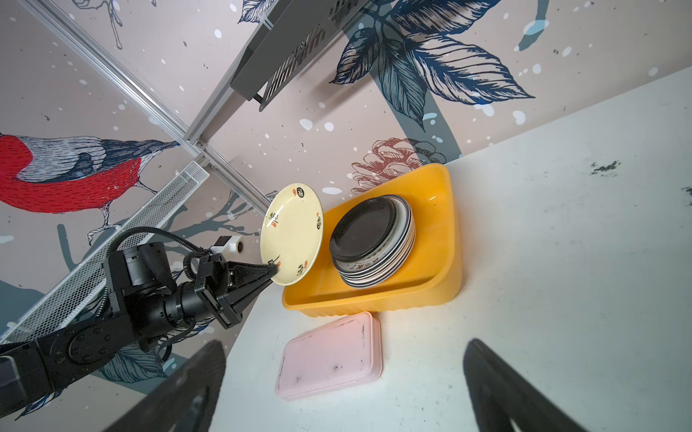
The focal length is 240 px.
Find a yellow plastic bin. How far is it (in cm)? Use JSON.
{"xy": [438, 285], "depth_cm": 29.4}
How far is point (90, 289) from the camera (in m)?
0.487
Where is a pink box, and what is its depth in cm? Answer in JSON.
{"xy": [332, 359], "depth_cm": 37.0}
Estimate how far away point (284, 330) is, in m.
0.535
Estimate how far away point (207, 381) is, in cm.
8.3
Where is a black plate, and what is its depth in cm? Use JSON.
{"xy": [363, 227], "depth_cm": 47.7}
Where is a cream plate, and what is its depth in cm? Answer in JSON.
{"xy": [294, 218], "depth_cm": 40.1}
